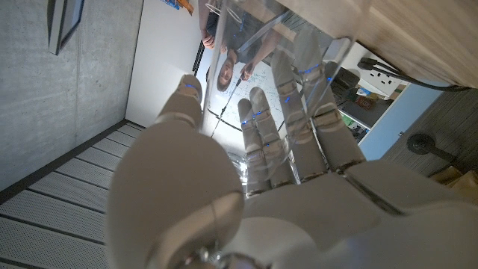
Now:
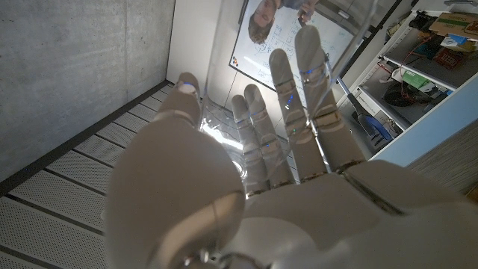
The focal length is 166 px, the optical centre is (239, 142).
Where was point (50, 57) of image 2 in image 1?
out of view
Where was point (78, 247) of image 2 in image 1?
out of view
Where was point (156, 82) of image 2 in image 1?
[113, 122]
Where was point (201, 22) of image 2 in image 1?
[163, 66]
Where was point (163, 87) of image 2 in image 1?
[121, 127]
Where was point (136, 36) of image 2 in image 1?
[90, 80]
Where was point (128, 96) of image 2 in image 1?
[77, 139]
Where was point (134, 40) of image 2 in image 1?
[88, 84]
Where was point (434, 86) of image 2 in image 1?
[357, 125]
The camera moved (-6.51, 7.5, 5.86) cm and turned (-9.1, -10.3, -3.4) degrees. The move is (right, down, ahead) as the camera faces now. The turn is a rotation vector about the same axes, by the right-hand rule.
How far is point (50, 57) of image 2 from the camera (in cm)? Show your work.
Match in image 1: out of view, so can't triangulate
Estimated depth ≈ 97.2 cm
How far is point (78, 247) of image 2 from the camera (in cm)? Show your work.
Match in image 1: out of view, so can't triangulate
Estimated depth ≈ 97.6 cm
